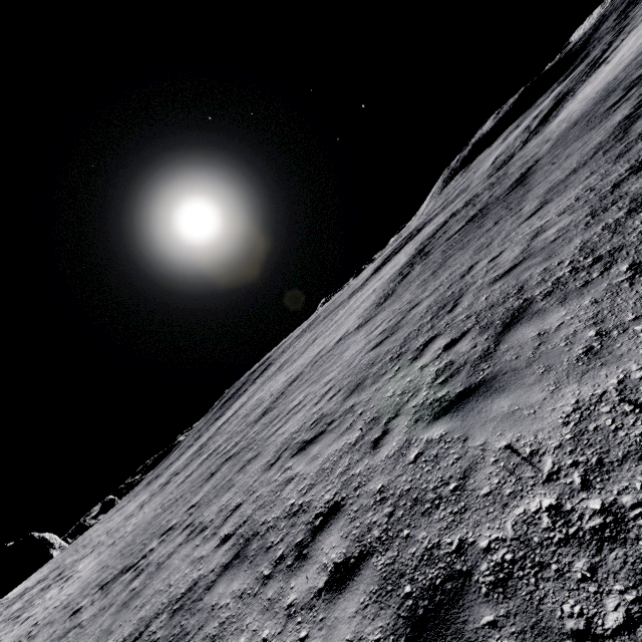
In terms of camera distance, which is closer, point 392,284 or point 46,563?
point 392,284

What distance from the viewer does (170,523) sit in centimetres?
1173

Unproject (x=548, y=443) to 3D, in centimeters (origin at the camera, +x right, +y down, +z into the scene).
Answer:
(193, 104, 273)

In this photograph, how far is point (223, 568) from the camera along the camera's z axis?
17.4ft

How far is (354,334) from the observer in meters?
15.5

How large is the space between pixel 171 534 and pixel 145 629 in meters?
5.08

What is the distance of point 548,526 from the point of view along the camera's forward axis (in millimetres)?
2209

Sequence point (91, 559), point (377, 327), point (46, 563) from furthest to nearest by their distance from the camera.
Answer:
1. point (46, 563)
2. point (91, 559)
3. point (377, 327)

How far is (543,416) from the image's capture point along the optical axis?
118 inches

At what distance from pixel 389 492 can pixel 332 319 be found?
105ft

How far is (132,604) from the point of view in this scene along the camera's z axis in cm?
723

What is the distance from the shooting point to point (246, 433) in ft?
52.5

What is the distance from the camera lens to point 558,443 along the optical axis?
2660 millimetres

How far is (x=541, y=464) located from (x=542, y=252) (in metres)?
5.35

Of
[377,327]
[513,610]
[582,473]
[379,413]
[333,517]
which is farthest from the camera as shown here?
[377,327]

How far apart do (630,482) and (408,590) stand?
5.84 feet

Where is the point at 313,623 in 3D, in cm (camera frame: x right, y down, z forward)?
(-7, 282, 299)

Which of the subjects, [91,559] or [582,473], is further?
[91,559]

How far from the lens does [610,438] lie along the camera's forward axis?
238 cm

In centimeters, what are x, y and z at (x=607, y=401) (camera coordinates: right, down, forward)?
(237, 67, 266)

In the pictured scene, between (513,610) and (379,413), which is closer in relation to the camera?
(513,610)

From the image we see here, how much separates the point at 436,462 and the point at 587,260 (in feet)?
13.0

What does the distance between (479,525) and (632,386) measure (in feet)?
5.48
